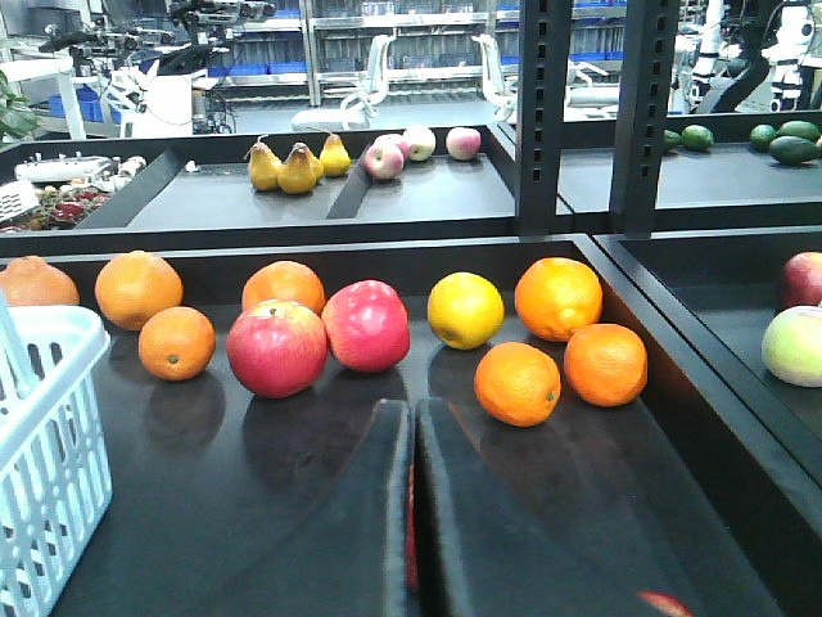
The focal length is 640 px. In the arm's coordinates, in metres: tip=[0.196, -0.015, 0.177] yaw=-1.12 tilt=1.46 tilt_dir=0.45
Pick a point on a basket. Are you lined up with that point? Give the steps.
Basket: pixel (55, 478)
Going straight down, the gripper lands: below the image
Gap right in the image ≈ -0.216 m
Gap up in the image ≈ 0.209 m
Image right, in the arm's axes = (cos(yaw), sin(yaw)) = (cos(-1.12), sin(-1.12)) = (0.436, -0.900)
Image up, in the arm's axes = (-sin(yaw), cos(yaw)) = (0.900, 0.436)
Move = gap right * image right + gap up * image up = -0.216 * (0.436, -0.900) + 0.209 * (0.900, 0.436) = (0.094, 0.286) m
Target = tip + move = (0.196, -0.015) + (0.094, 0.286) = (0.290, 0.271) m
Length of the move = sqrt(0.094^2 + 0.286^2) = 0.301 m
Lined up (within 0.02 m)? 0.301 >= 0.02, so no
